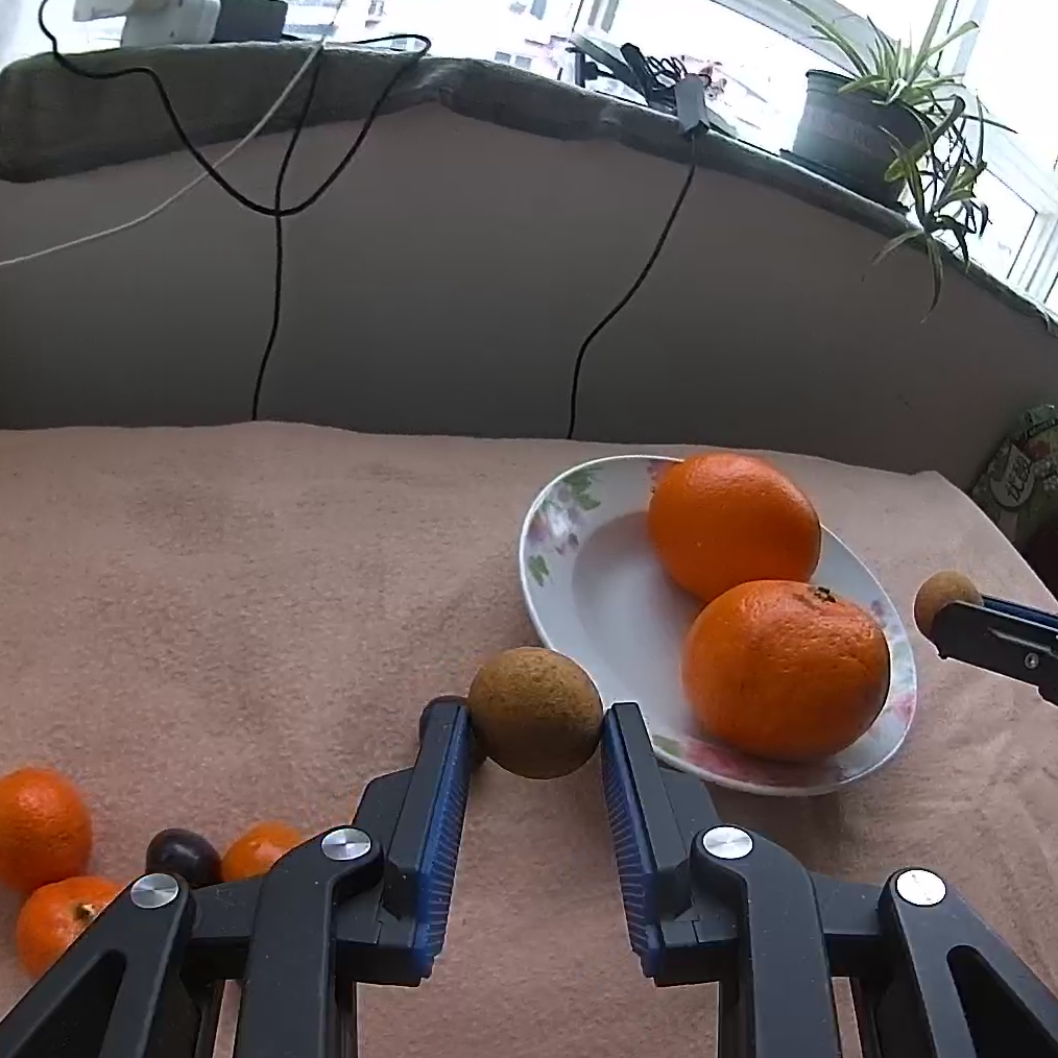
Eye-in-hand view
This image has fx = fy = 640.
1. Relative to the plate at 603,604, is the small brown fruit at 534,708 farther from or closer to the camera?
closer
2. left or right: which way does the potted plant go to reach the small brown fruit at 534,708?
left
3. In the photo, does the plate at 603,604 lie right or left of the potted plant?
left
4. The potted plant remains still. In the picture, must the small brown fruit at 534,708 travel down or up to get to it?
up
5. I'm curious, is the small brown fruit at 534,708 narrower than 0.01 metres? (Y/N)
N
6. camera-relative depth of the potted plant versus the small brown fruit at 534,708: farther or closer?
farther
